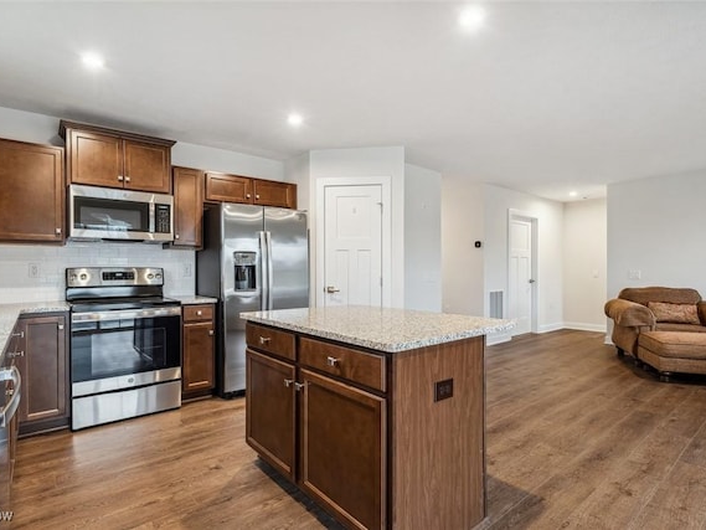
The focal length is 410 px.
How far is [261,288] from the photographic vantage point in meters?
3.86

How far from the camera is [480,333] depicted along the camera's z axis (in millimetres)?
1805

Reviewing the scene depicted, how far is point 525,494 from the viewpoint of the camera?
2.21m

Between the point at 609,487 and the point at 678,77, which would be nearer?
the point at 609,487

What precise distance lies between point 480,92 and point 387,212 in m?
1.58

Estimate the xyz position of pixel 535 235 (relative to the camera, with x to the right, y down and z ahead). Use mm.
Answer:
(3215, -526, 7425)

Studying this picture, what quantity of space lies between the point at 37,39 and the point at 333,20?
5.35 feet

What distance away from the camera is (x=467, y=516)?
1836 mm

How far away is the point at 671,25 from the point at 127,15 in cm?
277

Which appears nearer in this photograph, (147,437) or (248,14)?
(248,14)

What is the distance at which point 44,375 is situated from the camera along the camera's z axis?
2.84 metres

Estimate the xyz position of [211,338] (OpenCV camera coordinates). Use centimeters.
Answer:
(-126, 65, 367)

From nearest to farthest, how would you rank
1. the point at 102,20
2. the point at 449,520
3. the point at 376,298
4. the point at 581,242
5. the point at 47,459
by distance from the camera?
the point at 449,520 → the point at 102,20 → the point at 47,459 → the point at 376,298 → the point at 581,242

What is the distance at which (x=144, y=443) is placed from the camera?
276cm

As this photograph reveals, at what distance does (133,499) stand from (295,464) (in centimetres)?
87

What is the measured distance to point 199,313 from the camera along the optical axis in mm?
3587

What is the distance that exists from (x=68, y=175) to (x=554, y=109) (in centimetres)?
381

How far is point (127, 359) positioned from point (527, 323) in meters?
6.43

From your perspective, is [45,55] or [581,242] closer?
[45,55]

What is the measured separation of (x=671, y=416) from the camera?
3386 mm

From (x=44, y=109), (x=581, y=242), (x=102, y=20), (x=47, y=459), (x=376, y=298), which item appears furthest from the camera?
(x=581, y=242)

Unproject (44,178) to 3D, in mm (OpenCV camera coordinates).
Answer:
(-2328, -654, 3059)

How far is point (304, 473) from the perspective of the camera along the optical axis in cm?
202
